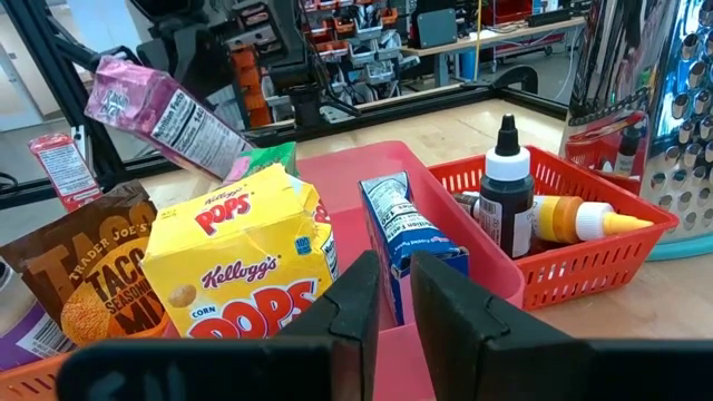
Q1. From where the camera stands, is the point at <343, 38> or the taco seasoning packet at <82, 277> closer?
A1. taco seasoning packet at <82, 277>

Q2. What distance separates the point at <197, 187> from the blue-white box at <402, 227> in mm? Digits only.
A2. 431

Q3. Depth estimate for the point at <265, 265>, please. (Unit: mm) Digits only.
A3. 139

